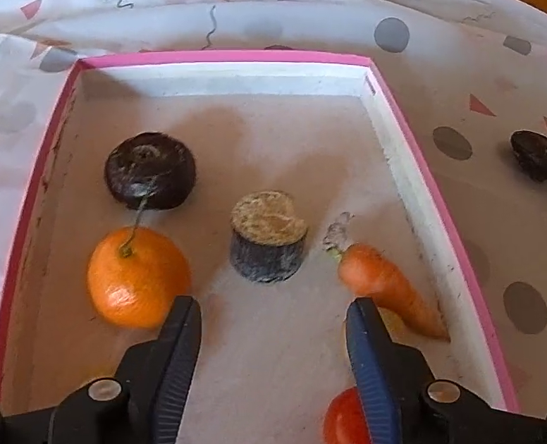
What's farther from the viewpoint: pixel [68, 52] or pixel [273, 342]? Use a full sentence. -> Between pixel [68, 52] and pixel [273, 342], the greater distance from the camera belongs to pixel [68, 52].
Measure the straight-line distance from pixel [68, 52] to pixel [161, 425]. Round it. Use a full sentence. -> In the real scene, pixel [68, 52] and pixel [161, 425] are separated by 30 cm, point to point.
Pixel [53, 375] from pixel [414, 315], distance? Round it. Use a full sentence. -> In the real scene, pixel [53, 375] and pixel [414, 315] are separated by 15 cm, point to point.
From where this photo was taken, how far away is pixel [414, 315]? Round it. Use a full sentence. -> Relative to the camera, pixel [414, 315] sits at a depth of 18 cm.
